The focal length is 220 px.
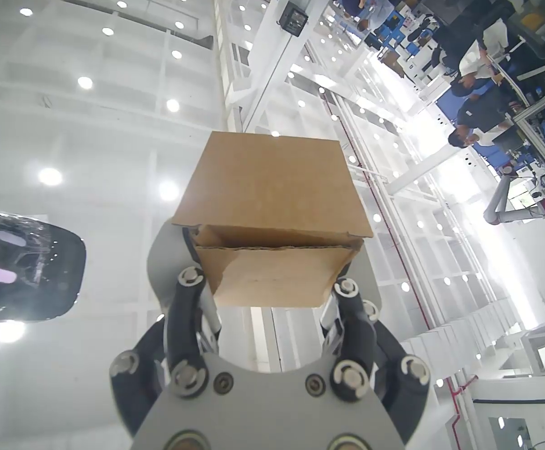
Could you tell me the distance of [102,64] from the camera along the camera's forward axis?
729.4cm

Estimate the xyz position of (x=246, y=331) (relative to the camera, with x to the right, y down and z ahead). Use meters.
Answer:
(-0.689, 2.780, 5.488)

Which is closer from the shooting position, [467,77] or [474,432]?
[467,77]

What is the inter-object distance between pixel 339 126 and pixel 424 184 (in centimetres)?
472.9

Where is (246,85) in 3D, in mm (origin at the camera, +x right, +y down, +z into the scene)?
(-972, -5198, 8093)

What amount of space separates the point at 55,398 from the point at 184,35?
545.82 inches

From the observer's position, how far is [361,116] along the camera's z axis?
34.316ft

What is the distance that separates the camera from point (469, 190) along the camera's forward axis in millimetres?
8890

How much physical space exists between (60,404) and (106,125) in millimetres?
7481

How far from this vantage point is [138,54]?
8.165m

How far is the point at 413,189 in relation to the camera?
9.783 metres

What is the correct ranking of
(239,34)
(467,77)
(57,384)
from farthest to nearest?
1. (239,34)
2. (57,384)
3. (467,77)

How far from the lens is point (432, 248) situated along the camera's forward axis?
8.970 m

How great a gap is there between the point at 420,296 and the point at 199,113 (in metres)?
11.025

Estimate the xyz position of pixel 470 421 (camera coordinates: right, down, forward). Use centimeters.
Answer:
(693.0, 680.5, 642.8)

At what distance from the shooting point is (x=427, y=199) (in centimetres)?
970.2

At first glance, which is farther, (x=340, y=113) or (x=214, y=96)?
(x=340, y=113)

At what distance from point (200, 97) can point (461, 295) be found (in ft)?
43.982

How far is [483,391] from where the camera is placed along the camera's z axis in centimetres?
659.7

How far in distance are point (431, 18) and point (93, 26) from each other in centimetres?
1144.8

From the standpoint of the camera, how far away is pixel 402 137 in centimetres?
1006.2

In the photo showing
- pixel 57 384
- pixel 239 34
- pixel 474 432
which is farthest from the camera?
pixel 239 34
